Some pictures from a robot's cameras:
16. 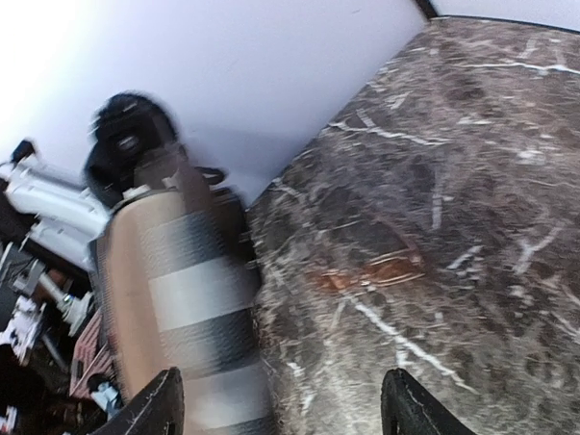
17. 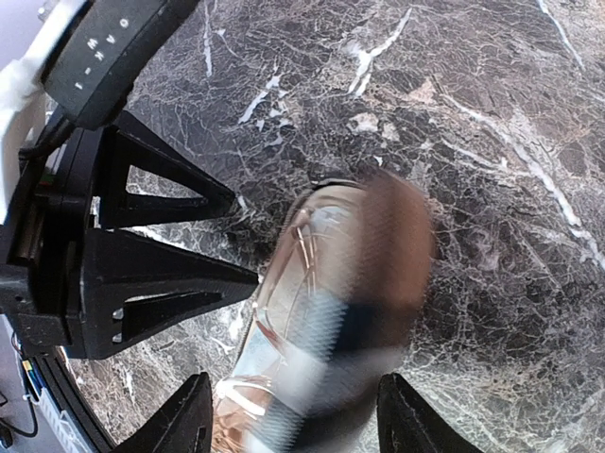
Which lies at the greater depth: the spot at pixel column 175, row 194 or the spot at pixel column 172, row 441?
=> Farther: the spot at pixel column 175, row 194
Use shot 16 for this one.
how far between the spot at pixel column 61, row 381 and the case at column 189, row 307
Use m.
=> It's about 3.269 metres.
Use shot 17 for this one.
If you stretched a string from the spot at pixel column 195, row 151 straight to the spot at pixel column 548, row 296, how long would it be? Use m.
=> roughly 0.223 metres
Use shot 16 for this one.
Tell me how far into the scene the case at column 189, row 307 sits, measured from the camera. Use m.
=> 0.145 metres, roughly.
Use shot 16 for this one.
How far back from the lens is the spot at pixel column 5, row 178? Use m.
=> The camera is 0.299 metres from the spot at pixel column 5, row 178.
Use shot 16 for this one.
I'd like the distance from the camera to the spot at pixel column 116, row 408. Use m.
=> Roughly 0.580 metres from the viewpoint.
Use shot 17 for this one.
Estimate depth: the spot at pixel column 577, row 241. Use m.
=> I'd say 0.111 metres.
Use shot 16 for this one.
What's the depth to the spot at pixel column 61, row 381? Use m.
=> Roughly 2.247 metres from the viewpoint.
